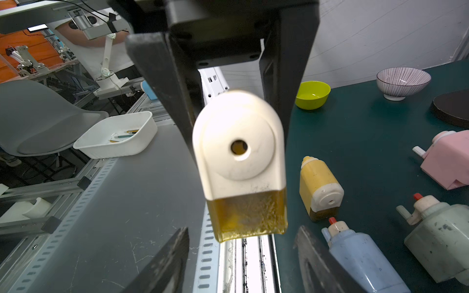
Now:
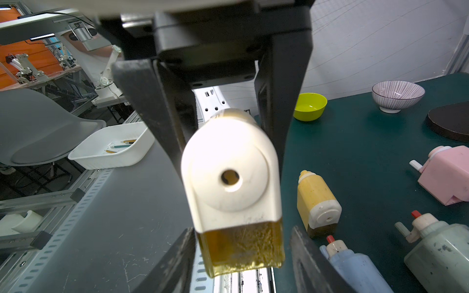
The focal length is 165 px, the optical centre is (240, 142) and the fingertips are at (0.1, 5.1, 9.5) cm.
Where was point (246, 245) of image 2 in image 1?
[252, 215]
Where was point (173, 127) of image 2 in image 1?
[184, 100]
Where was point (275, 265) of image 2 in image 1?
[278, 232]
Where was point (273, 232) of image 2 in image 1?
[277, 203]
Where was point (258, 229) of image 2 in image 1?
[262, 201]
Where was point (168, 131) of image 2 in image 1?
[179, 105]
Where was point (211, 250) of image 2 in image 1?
[220, 217]
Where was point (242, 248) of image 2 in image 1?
[248, 217]
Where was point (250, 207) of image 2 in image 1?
[256, 177]
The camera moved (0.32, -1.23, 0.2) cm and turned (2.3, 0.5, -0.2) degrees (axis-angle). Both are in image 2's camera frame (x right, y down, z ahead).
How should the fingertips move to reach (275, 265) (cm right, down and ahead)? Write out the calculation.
In image 1: (278, 232)
Lens distortion: small
Corrected for the turn = (278, 232) rotated by (-2.3, -0.5, 0.2) degrees = (277, 241)
Disparity in y = 241 - 265 = -24 px
Pixels from centre = 241 - 142 = 99 px
Depth = (focal length * move down - pixels from centre * move ahead) / disparity = (165 * (-1.23) - 99 * 0.2) / (-24) = (-202.95 - 19.8) / (-24) = -222.75 / (-24) = 9.3 cm
Right of the camera ~ 2.0 cm
Down from the camera ~ 6.5 cm
From the fingertips = (right, down, depth) - fingertips = (2.0, 6.5, 9.3) - (0.1, 5.1, 9.5) = (1.9, 1.4, -0.2) cm
If I closed now, would that point be between the fingertips? maybe
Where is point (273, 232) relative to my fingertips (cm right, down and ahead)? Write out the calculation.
In image 1: (277, 203)
Lens distortion: small, but non-square pixels can throw off triangulation
Estimated depth ~ 8.3 cm
Right of the camera ~ 1.6 cm
Down from the camera ~ 4.2 cm
From the fingertips = (right, down, depth) - fingertips = (1.6, 4.2, 8.3) - (0.1, 5.1, 9.5) = (1.5, -0.9, -1.2) cm
If I closed now, would that point be between the fingertips? maybe
